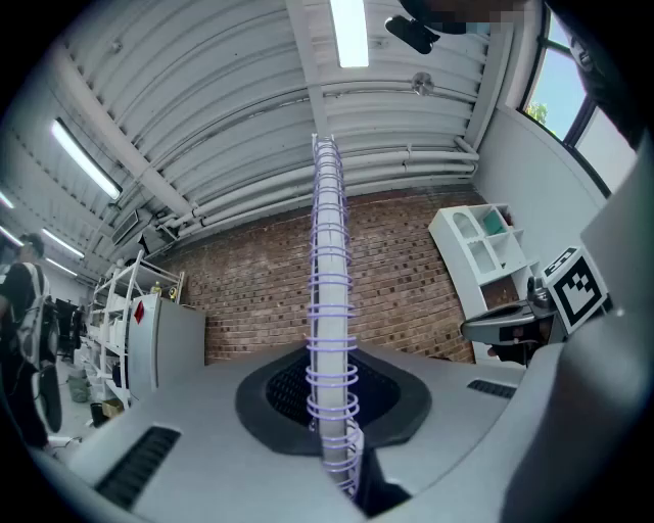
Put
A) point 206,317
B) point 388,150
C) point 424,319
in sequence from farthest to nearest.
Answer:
point 388,150 → point 206,317 → point 424,319

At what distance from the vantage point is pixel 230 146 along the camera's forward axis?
1.212 m

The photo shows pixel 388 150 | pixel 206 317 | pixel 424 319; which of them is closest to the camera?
pixel 424 319

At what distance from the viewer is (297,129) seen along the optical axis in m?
1.228

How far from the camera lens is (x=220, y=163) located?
1.340 metres

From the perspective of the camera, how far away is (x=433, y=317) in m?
1.027

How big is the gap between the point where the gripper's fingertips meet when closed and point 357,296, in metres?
1.133

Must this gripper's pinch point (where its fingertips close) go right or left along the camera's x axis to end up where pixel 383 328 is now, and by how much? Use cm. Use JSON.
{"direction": "right", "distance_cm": 42.7}

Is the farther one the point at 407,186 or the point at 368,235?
the point at 407,186

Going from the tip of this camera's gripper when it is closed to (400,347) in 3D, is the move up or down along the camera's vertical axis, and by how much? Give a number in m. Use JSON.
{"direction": "down", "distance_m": 0.575}

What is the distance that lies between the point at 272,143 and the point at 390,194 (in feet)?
4.566

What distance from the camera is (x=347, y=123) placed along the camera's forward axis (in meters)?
1.227

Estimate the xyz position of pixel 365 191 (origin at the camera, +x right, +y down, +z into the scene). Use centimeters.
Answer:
(45.2, -81.0, 163.5)

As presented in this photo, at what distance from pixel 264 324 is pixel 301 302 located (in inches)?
14.92

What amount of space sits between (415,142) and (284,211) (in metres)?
1.769

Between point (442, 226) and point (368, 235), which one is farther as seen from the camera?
point (368, 235)

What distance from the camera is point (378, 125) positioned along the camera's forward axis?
124.8cm

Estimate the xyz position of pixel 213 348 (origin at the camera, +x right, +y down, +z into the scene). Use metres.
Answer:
(-1.069, 0.823, 1.164)

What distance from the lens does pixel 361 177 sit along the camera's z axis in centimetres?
138.7

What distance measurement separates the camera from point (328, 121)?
1198 mm

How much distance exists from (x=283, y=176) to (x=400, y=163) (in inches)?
46.34

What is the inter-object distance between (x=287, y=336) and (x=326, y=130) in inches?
70.00

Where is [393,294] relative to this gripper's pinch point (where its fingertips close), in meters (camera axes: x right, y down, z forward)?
(0.535, 0.203, 1.044)

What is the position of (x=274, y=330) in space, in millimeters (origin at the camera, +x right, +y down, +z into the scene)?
(-420, 559, 1175)

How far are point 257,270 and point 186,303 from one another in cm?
103.9

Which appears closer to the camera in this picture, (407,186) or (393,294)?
(393,294)

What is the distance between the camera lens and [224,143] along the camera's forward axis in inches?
45.80
